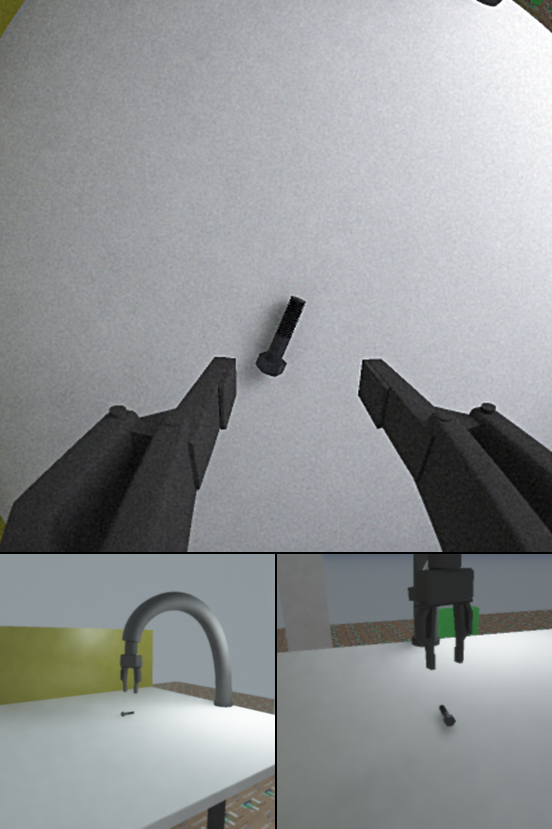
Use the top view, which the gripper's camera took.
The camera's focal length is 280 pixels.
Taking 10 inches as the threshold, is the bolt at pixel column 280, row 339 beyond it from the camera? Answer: no
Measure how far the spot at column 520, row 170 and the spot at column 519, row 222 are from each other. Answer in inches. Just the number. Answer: 2.1
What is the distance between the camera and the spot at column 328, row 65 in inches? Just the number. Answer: 7.2
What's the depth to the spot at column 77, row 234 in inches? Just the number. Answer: 7.9
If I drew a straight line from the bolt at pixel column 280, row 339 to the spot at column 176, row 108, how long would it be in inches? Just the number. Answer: 7.7
